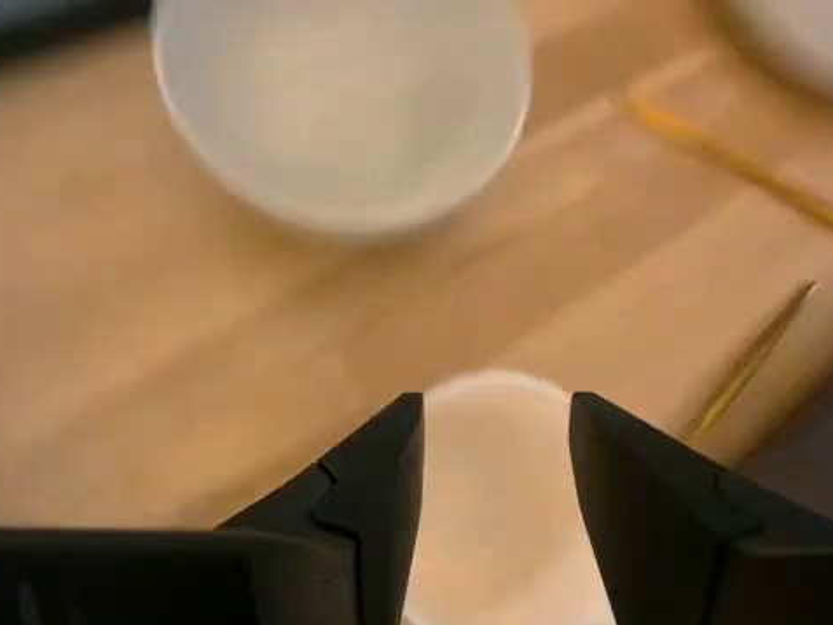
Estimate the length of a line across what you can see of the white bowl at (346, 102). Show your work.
True size ≈ 13.4 cm
Edges: (173, 119), (523, 119)
Size in pixels = 523 - 173 = 350 px
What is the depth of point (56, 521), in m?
0.227
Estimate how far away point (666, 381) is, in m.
0.298
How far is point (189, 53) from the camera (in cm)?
22.1
